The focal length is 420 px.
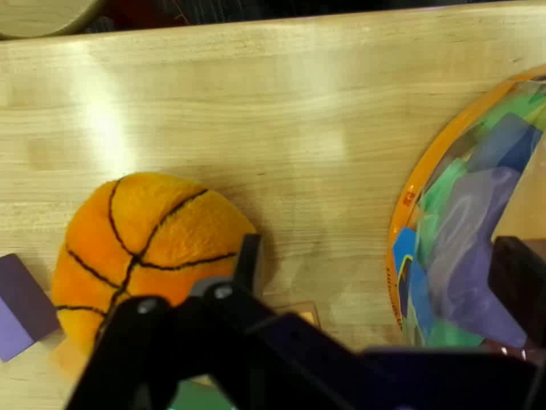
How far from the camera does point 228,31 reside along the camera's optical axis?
305 mm

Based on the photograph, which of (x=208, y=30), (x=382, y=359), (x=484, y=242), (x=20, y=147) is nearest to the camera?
(x=382, y=359)

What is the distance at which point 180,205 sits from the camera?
24.9 cm

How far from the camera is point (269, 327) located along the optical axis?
0.303 feet

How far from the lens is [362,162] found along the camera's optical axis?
304 millimetres

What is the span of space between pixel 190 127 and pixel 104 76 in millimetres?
76

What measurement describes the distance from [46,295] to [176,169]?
0.166 metres

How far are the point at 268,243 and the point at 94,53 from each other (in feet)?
0.640

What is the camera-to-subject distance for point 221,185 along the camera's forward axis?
0.329 m

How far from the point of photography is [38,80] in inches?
13.39

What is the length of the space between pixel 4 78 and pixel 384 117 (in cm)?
29.7

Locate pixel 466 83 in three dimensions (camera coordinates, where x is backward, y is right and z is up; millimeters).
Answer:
(-281, 134, 84)

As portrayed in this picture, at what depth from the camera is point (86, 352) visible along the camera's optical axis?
25.3 centimetres

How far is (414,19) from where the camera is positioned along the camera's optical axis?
11.01 inches

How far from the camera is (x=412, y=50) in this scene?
0.283 meters

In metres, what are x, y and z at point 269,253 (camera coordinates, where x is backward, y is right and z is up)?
(-0.332, -0.003, -0.038)

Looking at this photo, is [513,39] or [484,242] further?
[513,39]

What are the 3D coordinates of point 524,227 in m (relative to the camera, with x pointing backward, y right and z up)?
(-0.161, 0.101, -0.009)

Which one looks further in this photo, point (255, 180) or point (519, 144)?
point (255, 180)

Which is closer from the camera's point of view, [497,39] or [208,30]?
[497,39]

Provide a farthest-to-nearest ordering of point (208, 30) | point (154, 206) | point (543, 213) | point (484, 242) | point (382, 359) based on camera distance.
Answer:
point (208, 30) → point (154, 206) → point (484, 242) → point (543, 213) → point (382, 359)

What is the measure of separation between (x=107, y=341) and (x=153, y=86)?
0.263 meters

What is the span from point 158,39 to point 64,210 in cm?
16.0
